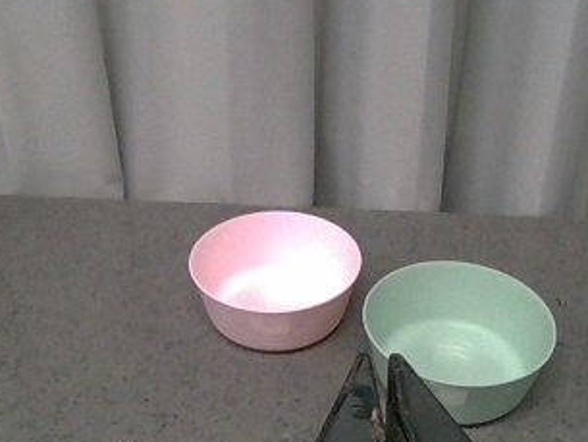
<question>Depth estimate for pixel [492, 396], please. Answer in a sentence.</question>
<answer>I'd say 440 mm.</answer>
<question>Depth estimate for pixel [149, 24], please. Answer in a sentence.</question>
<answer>I'd say 617 mm.</answer>
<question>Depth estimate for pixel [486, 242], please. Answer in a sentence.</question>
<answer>I'd say 647 mm.</answer>
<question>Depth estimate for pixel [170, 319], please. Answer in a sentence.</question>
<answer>I'd say 556 mm.</answer>
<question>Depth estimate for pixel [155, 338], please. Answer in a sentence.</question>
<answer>I'd say 537 mm.</answer>
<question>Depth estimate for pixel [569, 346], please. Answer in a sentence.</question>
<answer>I'd say 530 mm.</answer>
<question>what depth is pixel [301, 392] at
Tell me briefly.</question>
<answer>About 491 mm.</answer>
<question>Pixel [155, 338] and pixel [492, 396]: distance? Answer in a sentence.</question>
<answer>It's about 232 mm.</answer>
